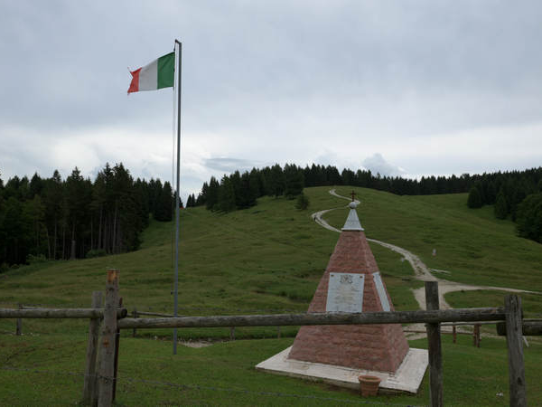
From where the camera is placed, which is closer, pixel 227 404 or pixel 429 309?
pixel 429 309

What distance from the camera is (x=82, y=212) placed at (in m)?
60.0

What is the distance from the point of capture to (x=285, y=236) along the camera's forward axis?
58.1 metres

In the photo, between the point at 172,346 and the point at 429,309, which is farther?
the point at 172,346

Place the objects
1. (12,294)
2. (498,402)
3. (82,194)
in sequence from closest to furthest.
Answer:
(498,402)
(12,294)
(82,194)

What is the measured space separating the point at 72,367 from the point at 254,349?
721cm

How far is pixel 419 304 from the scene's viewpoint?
28.6 metres

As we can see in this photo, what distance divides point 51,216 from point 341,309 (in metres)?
59.6

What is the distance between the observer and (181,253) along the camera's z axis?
5210 centimetres

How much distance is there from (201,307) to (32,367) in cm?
1421

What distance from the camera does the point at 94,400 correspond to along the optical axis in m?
6.24

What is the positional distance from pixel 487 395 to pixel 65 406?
36.1 feet

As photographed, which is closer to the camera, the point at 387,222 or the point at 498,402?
the point at 498,402

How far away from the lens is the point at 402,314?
5.13 m

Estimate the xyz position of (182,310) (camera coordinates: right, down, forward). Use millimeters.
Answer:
(-5941, 7145, 24518)

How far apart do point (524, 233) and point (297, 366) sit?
80386mm

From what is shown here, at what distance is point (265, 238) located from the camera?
58664 millimetres

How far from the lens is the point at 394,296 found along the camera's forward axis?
3090cm

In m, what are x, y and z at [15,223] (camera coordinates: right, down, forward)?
(-38.17, 3.07, 54.00)

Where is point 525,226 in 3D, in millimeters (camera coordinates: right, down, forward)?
(50206, 4599, 75676)

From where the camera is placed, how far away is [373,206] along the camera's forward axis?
7682cm

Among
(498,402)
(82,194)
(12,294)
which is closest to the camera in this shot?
(498,402)

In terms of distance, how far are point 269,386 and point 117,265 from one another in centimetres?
3985
